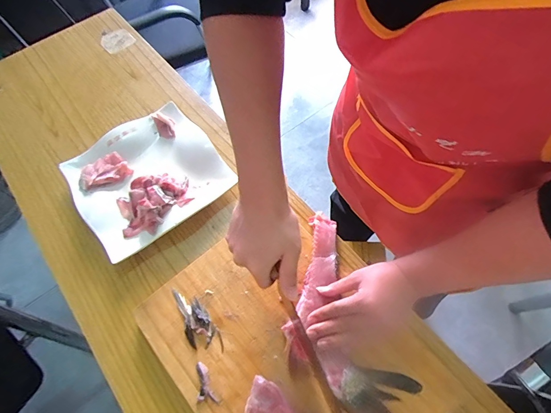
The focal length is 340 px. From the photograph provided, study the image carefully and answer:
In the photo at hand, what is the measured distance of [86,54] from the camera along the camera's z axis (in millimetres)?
783

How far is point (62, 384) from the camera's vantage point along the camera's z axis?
43.14 inches

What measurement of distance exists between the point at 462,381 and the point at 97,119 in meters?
0.794

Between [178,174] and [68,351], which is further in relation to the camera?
[68,351]

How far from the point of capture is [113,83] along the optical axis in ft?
2.416

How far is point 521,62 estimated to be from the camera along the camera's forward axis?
19.4 centimetres

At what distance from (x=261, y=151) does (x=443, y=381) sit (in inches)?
14.93

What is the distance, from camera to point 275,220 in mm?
386

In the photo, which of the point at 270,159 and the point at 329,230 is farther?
the point at 329,230

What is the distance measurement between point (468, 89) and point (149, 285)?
0.496 meters

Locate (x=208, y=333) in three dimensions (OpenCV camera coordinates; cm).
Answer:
(-9.3, 17.6, 46.7)

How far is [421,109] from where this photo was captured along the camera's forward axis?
0.262 meters

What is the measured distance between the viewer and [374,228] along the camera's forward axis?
0.802 meters

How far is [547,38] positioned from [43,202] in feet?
2.376

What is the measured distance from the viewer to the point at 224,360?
45.3 centimetres

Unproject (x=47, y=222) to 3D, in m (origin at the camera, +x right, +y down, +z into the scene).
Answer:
(-0.402, 0.028, 0.593)

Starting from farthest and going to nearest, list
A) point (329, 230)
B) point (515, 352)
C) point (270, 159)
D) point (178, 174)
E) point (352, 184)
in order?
1. point (515, 352)
2. point (352, 184)
3. point (178, 174)
4. point (329, 230)
5. point (270, 159)

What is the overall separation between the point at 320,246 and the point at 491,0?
377 mm

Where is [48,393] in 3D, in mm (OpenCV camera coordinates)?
(-719, 594, 1067)

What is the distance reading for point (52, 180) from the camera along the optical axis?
65.1 cm

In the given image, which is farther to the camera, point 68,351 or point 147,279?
point 68,351

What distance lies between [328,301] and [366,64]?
33.6 centimetres

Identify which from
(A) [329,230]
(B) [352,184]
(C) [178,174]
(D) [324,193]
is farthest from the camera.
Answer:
(D) [324,193]
